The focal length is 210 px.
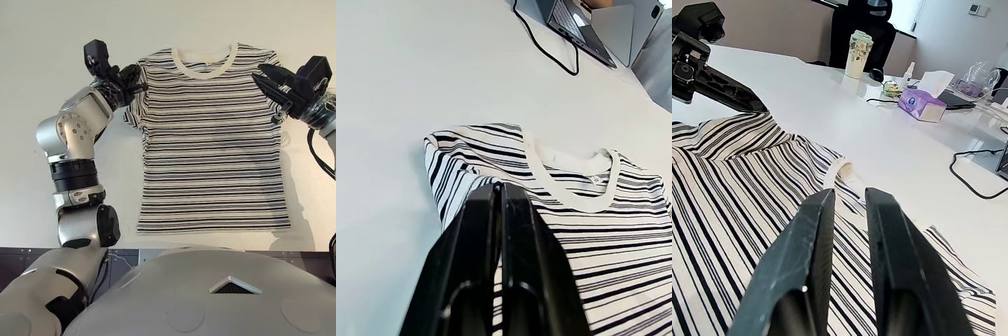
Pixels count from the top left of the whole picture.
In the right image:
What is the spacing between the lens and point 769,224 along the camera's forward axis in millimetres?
222

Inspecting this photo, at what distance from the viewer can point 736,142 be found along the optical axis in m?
0.29

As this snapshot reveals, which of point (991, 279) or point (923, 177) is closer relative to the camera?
point (991, 279)

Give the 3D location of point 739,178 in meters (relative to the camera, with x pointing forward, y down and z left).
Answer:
(0.263, 0.014, 0.120)

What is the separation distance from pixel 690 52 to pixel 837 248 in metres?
0.25

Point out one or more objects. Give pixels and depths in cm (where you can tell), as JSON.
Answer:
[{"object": "tissue box", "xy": [928, 105], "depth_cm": 65.4}, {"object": "black cable", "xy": [968, 185]}, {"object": "cup", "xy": [858, 52], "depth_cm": 83.9}]

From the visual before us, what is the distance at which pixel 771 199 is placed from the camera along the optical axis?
24.9cm

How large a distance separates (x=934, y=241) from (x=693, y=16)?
360mm

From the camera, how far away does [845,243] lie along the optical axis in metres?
0.23

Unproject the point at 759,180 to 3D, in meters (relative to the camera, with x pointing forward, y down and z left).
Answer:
(0.269, 0.016, 0.099)

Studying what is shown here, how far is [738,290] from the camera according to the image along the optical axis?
16.8 centimetres

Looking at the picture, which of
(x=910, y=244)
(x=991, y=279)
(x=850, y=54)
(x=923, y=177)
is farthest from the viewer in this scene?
(x=850, y=54)

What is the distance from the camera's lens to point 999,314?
206 mm

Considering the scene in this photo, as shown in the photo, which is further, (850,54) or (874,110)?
(850,54)

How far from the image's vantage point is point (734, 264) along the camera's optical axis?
184 millimetres

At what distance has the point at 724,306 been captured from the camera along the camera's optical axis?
6.19 inches

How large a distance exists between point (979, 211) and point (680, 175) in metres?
0.43

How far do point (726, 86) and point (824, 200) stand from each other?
0.23m
